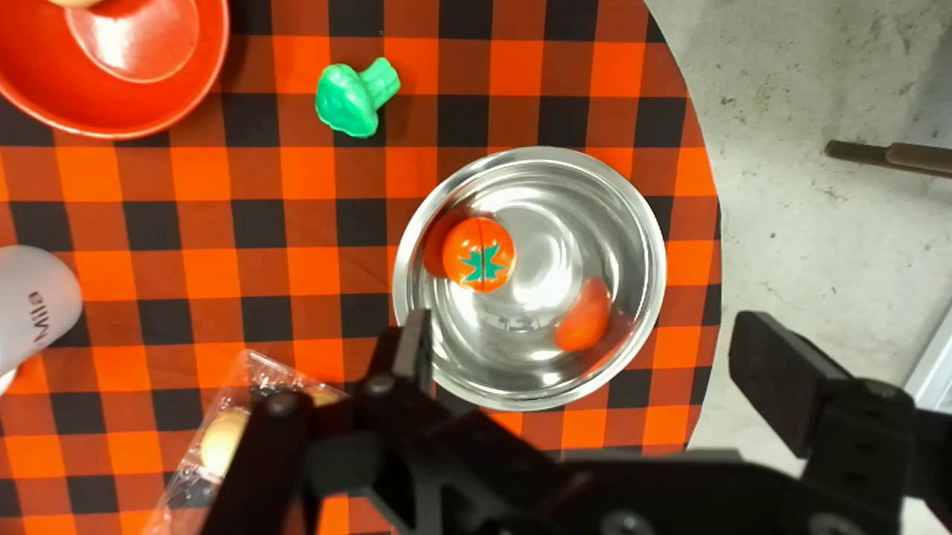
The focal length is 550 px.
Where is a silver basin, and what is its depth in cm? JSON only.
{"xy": [547, 252], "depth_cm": 46.0}
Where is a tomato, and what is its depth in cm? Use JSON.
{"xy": [480, 254], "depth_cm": 42.0}
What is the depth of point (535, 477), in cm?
8.4
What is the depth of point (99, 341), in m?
0.449
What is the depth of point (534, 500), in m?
0.079
